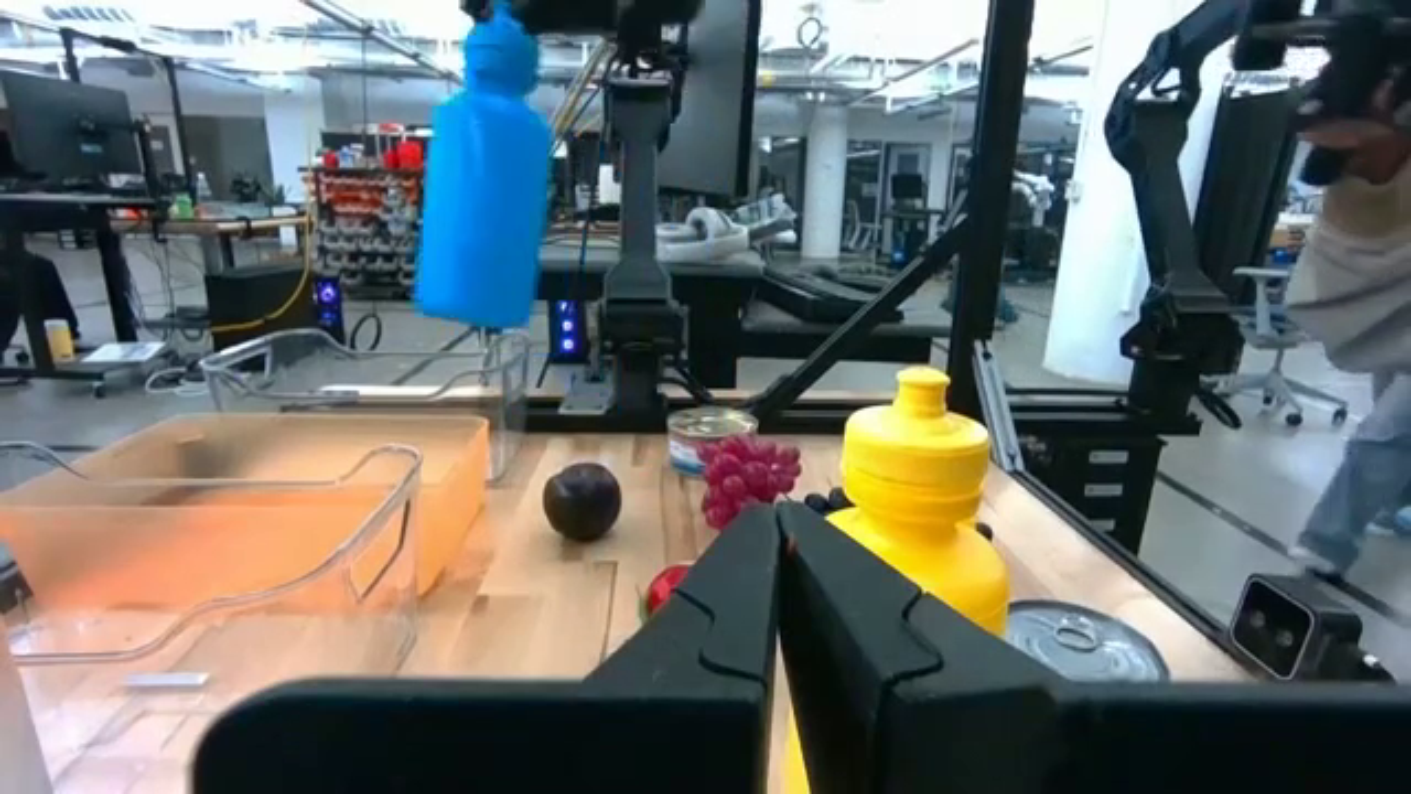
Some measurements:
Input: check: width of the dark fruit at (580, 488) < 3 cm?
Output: Nope.
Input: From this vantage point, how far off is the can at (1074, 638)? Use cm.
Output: 37.8 cm.
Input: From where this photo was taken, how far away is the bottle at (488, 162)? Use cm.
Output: 41.6 cm.
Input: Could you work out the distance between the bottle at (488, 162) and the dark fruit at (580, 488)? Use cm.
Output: 23.2 cm.
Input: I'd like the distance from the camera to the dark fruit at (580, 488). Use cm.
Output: 52.3 cm.
